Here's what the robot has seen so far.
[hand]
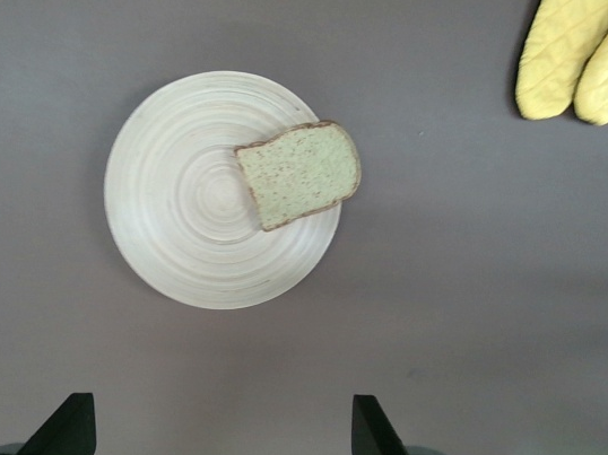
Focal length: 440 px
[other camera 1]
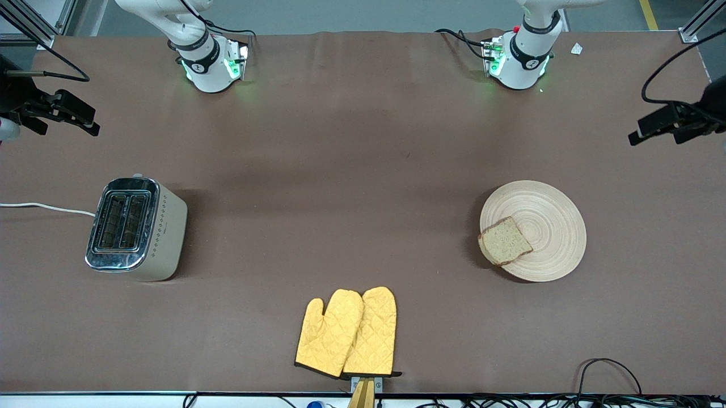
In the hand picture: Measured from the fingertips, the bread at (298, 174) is 17.2 inches away.
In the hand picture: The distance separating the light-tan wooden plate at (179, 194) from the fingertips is 17.5 inches.
